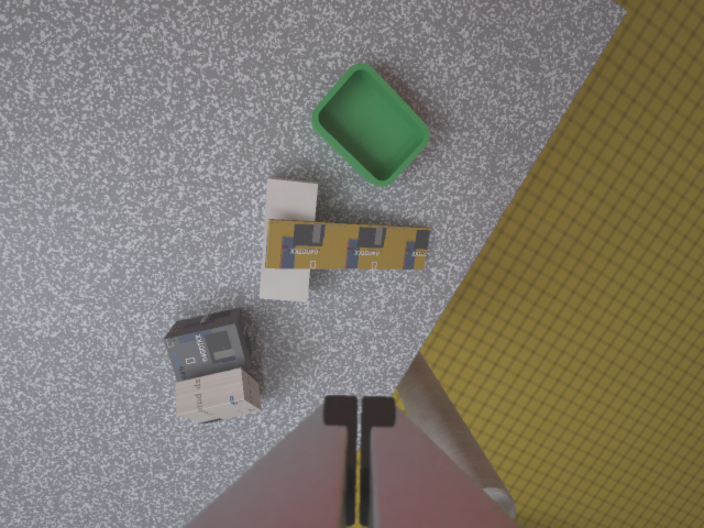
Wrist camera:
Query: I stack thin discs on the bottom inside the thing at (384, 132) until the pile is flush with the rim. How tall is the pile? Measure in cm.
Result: 3.2 cm.
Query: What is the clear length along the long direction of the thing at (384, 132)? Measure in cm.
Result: 9.9 cm.
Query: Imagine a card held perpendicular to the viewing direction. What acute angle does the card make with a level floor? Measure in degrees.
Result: 16 degrees.
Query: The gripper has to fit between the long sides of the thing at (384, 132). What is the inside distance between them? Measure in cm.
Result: 7.0 cm.
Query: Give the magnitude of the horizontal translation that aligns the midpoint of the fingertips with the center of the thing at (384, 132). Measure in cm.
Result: 12.2 cm.
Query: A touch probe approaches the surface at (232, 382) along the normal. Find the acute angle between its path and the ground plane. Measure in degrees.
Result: 49 degrees.
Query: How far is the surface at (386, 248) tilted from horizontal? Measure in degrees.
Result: 16 degrees.
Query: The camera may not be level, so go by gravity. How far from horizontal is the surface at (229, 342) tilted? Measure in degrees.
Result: 0 degrees.
